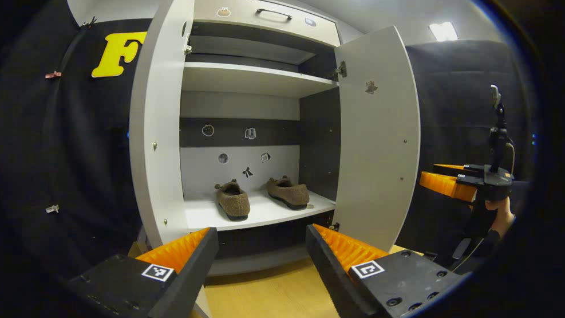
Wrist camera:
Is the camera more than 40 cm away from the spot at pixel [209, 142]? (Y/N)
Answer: Y
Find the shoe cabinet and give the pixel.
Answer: [260, 80]
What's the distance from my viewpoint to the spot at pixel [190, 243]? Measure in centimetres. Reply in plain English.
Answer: The spot at pixel [190, 243] sits about 11.0 cm away.
